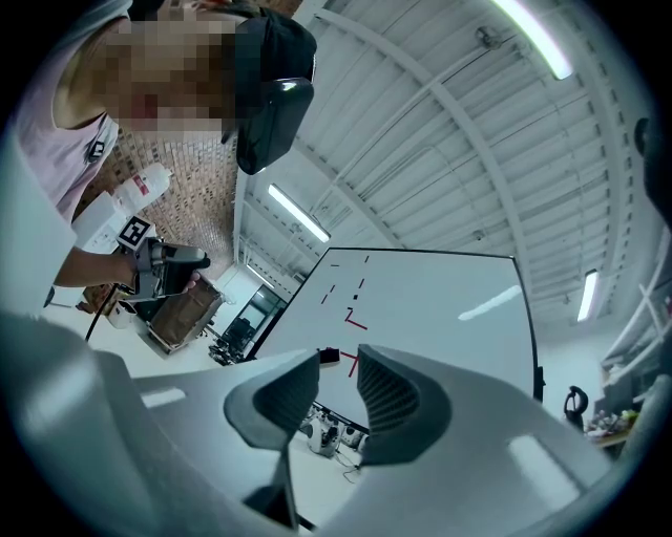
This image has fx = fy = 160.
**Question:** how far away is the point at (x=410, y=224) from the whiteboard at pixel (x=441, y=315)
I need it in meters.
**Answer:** 1.76 metres

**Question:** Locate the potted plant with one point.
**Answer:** I'd need a view that shows the potted plant, and this one doesn't.

